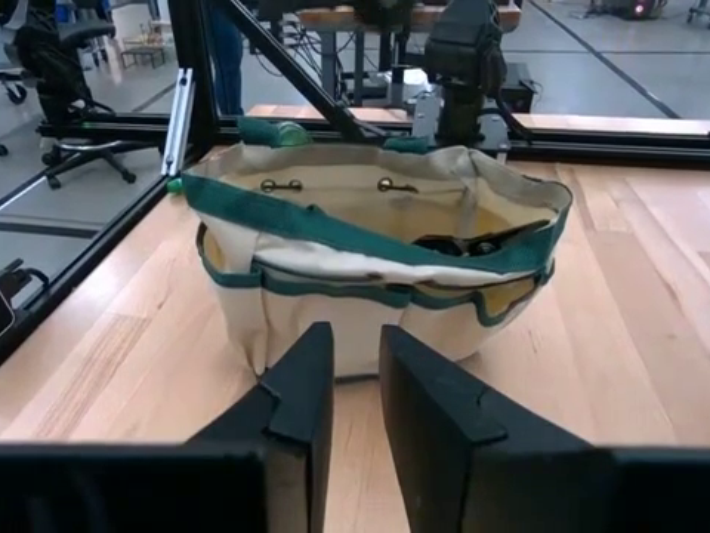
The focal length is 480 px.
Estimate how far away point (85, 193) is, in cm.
243.4
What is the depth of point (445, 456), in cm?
6.9
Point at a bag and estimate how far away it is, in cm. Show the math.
Pixel: (315, 212)
Opposite edges: (201, 257), (553, 265)
Size in pixels = √((553 - 201)² + (265 - 257)²) = 352 px
Actual size ≈ 19.7 cm
Depth = focal length × actual size / size in pixels = 480 × 19.7 / 352 = 26.9 cm
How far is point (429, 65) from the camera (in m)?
0.59
